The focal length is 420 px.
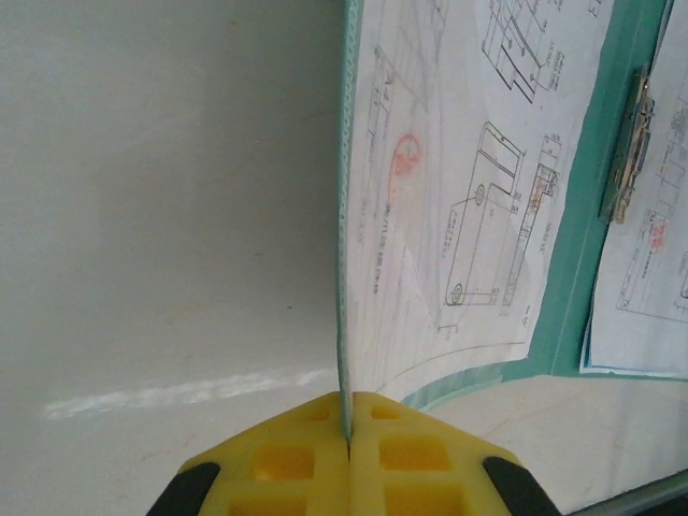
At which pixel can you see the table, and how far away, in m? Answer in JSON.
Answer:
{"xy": [161, 215], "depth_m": 0.161}

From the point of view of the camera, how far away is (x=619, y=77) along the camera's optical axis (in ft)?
0.829

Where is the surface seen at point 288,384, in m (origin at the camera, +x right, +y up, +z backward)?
(-0.026, -0.059, -0.195)

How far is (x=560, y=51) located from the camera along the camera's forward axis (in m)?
0.225

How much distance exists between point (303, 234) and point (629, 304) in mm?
251

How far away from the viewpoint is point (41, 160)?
0.467 ft

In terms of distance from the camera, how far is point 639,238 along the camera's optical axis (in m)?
0.289

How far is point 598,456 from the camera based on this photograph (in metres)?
0.312

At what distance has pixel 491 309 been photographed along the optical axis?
232 mm

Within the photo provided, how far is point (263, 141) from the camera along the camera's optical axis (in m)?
0.173

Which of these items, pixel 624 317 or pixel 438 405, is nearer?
pixel 438 405

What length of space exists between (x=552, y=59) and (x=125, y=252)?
229 millimetres

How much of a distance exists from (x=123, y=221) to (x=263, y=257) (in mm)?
55

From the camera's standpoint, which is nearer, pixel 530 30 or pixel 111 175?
pixel 111 175

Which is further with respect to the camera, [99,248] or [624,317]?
[624,317]

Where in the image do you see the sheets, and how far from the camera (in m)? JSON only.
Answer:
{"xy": [452, 161], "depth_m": 0.198}

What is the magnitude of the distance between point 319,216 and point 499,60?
0.118 m

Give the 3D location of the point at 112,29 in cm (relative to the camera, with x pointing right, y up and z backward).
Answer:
(-8.0, 7.9, -14.5)

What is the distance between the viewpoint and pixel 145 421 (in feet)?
0.560
